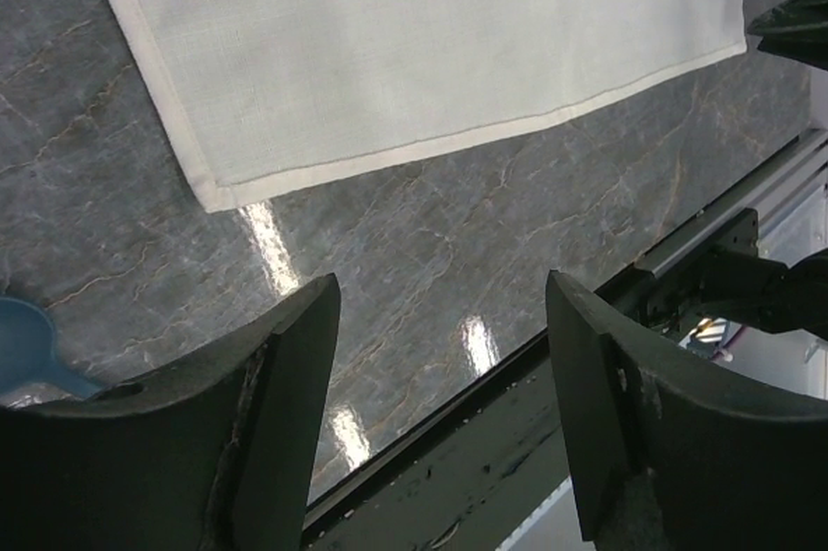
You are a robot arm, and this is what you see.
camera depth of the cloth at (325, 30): 25.6 centimetres
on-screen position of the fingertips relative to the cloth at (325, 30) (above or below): below
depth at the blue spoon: 19.6 centimetres
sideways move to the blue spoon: left by 15.1 centimetres
